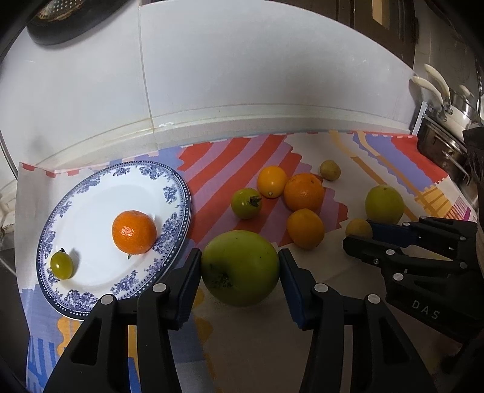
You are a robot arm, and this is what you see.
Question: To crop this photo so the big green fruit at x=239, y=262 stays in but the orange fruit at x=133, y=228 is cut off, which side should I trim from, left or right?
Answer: left

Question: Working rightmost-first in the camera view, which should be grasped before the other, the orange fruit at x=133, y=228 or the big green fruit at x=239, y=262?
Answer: the big green fruit

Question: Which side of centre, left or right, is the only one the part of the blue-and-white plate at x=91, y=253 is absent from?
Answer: right

